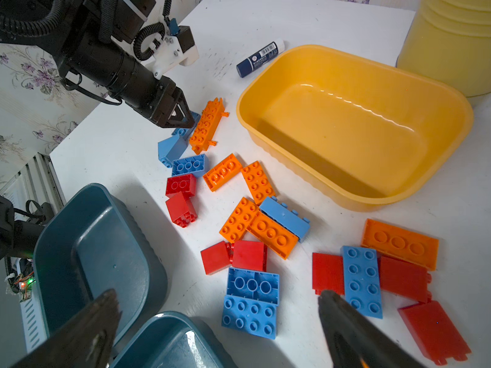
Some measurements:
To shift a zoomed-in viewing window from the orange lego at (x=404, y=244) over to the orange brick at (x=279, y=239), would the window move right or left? left
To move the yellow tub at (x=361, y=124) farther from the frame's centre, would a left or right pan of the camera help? left
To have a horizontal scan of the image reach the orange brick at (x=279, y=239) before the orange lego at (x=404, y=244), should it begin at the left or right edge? left
